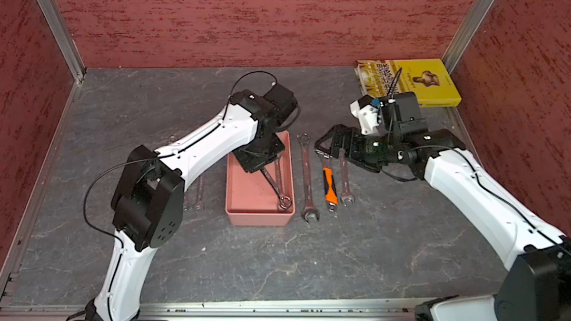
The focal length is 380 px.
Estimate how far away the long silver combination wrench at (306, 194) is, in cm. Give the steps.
Real span ≈ 15.3 cm
Edge pixels: (302, 165), (311, 223)
Span in pixels = √((311 - 302)² + (223 - 165)²) = 59 px
Distance from the camera = focal length · real span / span in pixels = 380 · 15.3 / 59 = 98.5 cm
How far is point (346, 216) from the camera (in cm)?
93.2
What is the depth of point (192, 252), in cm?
86.9
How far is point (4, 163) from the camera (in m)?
0.90
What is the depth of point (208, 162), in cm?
59.0
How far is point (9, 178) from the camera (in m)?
0.91
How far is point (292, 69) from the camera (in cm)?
124.2
